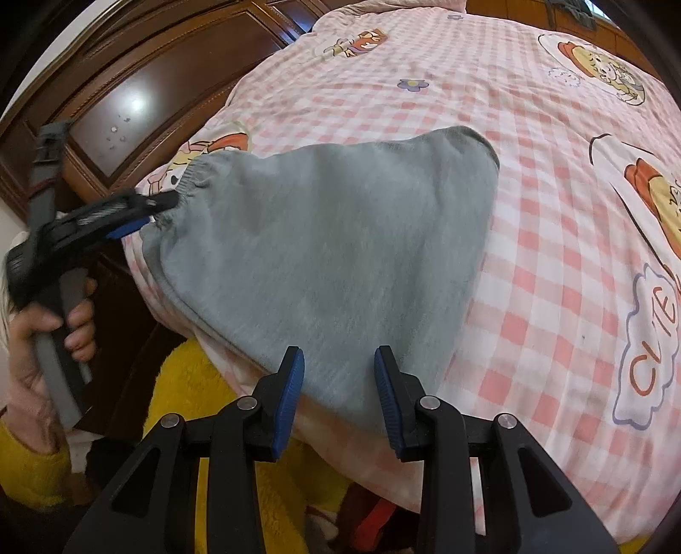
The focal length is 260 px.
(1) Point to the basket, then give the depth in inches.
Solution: no basket in view
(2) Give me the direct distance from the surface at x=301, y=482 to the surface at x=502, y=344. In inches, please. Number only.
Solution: 9.1
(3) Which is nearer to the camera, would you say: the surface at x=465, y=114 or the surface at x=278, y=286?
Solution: surface at x=278, y=286
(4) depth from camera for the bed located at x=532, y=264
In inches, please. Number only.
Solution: 5.4
